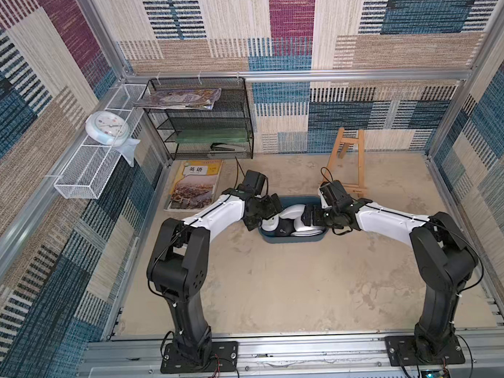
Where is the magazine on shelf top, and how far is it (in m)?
(172, 99), 0.884 m
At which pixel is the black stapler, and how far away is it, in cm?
(216, 146), 110.5 cm
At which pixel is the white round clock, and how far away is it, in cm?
(110, 128), 76.4 cm
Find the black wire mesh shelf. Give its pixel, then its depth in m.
(216, 132), 1.132 m
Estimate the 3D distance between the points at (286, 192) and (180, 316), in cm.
62.6
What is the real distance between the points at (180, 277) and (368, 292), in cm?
59.3
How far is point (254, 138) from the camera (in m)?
1.178
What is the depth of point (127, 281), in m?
0.940
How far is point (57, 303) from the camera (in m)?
0.677
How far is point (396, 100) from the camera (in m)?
1.067
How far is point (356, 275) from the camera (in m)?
0.891
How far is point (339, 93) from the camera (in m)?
1.045
